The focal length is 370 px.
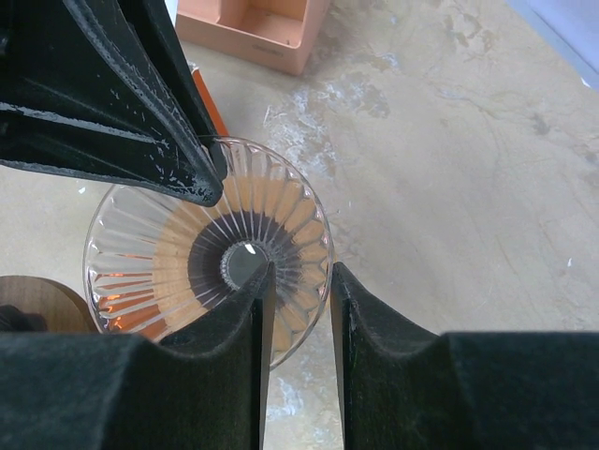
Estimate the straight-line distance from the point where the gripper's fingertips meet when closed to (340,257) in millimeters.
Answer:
194

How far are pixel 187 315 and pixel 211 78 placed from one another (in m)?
0.28

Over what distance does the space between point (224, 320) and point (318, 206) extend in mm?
118

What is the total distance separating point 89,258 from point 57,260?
22.9 cm

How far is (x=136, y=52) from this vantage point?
0.340 ft

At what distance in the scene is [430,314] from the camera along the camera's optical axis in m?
0.33

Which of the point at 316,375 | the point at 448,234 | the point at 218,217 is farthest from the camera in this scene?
the point at 448,234

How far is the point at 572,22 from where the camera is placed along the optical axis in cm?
37.7

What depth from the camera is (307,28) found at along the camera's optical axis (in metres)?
0.34

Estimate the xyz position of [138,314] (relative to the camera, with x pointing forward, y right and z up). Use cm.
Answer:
(17.5, -8.0, -4.0)

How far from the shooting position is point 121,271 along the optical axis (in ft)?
0.57

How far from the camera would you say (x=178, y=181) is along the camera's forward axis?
140mm

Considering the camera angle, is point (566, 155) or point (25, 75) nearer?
point (25, 75)

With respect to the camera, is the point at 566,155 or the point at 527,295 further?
the point at 566,155

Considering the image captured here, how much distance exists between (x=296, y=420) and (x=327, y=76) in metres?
0.33

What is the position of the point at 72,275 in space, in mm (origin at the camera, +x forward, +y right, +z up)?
(344, -221, -43)

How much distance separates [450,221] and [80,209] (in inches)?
14.04

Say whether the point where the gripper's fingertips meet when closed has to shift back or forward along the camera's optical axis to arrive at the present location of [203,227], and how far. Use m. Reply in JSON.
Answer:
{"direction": "forward", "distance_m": 0.045}

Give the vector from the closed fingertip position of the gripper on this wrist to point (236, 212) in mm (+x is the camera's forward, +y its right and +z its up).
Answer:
(47, -36, 25)

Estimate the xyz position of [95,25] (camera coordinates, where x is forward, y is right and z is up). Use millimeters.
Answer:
(89, -52, 50)

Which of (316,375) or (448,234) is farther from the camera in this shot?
(448,234)

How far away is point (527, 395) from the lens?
0.03m

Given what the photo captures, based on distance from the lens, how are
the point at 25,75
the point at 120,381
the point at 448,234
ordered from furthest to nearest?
the point at 448,234, the point at 25,75, the point at 120,381

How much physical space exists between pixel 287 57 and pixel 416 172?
0.17 metres

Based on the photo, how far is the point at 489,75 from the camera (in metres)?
0.37

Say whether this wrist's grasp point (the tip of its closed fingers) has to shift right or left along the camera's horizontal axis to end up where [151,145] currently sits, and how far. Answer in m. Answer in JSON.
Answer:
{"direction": "left", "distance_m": 0.053}

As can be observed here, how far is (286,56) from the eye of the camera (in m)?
0.35
